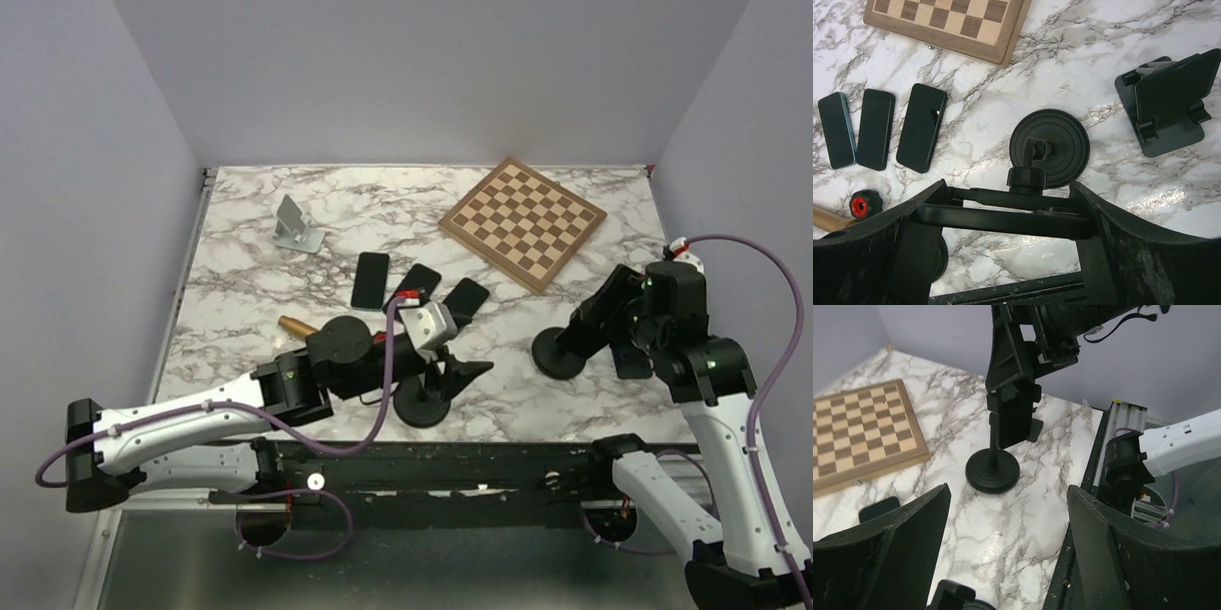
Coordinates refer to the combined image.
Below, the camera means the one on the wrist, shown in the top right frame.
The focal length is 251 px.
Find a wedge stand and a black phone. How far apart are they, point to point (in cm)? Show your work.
Wedge stand: pixel (1167, 104), depth ≈ 24.7 cm
Black phone: pixel (1005, 221), depth ≈ 9.3 cm
Difference across the image ≈ 17.0 cm
Depth difference = 24.7 - 9.3 = 15.4 cm
Distance = sqrt(difference across the image^2 + depth difference^2) = sqrt(17.0^2 + 15.4^2) = 22.9 cm
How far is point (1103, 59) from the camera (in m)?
0.34
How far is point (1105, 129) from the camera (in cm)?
34.0
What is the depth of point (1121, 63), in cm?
33.1
